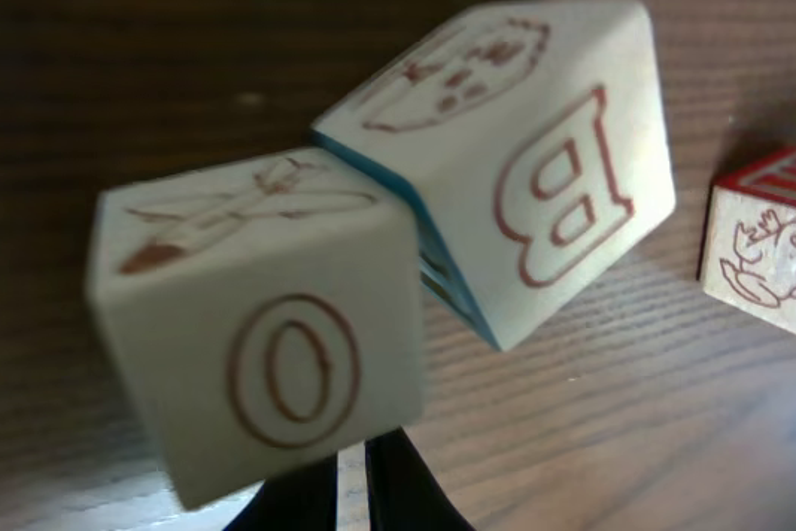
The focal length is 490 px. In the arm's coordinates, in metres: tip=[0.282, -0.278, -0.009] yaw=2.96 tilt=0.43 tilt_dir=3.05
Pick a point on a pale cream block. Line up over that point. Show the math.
Pale cream block: pixel (762, 257)
Spot straight below the gripper: (342, 427)
Offset right in the picture: about 0.096 m
Offset up in the picture: about 0.028 m
Picture right, in the arm's axes = (cos(yaw), sin(yaw)) = (cos(2.96), sin(2.96)) = (-0.984, 0.181)
Picture up, in the arm's axes = (-sin(yaw), cos(yaw)) = (-0.181, -0.984)
Move = offset right * picture right + offset up * picture up = 0.096 * (-0.984, 0.181) + 0.028 * (-0.181, -0.984) = (-0.100, -0.010) m
Target = tip + move = (0.282, -0.278) + (-0.100, -0.010) = (0.182, -0.288) m
Length of the move = sqrt((-0.100)^2 + (-0.010)^2) = 0.100 m
Lined up before the move (within 0.02 m)? 0.100 >= 0.02, so no
